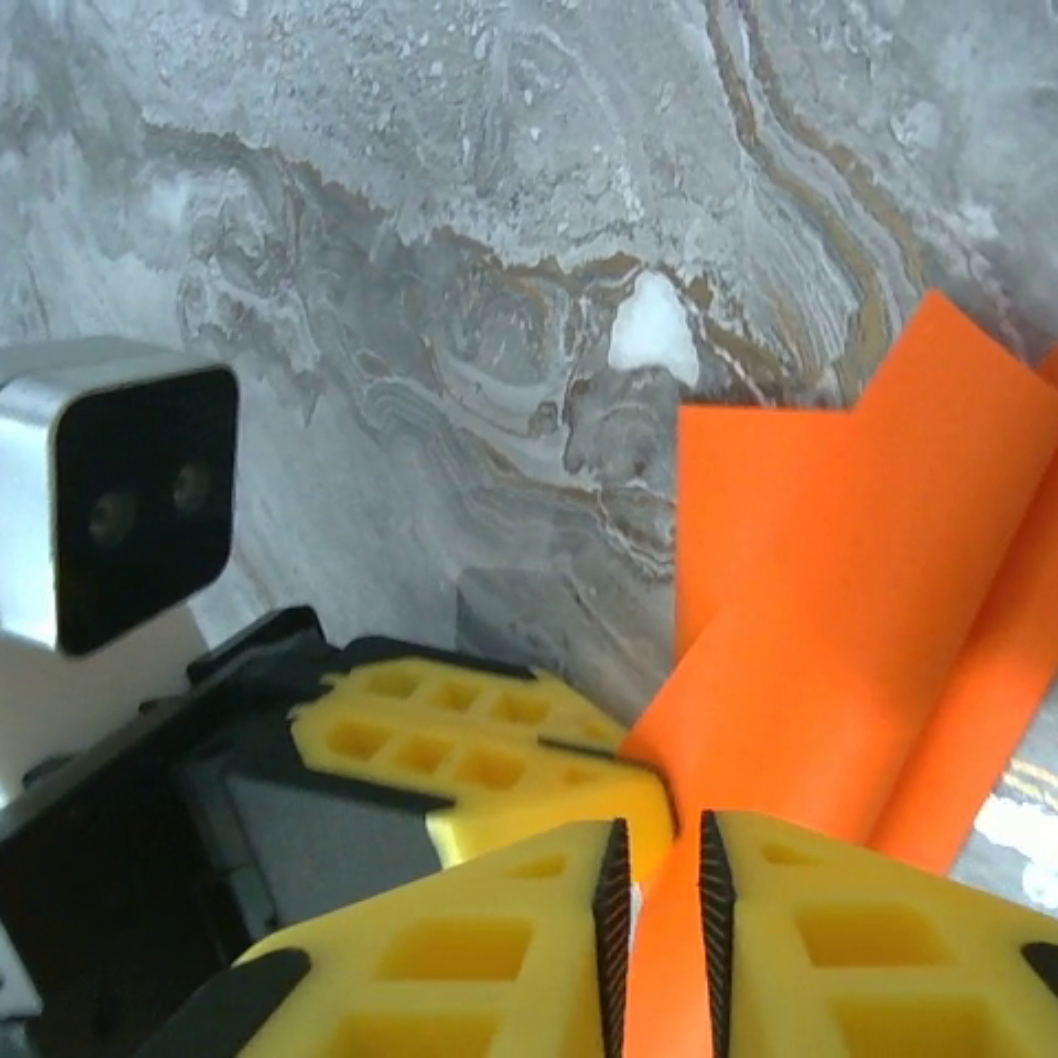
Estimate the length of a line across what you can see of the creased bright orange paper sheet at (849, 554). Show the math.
True size: about 6.6 cm
Edge pixels: (679, 459), (1057, 670)
Size in the image = sqrt((1057 - 679)^2 + (670 - 459)^2) = 433 px
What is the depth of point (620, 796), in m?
0.141
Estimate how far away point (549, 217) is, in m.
0.162
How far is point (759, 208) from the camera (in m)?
0.130
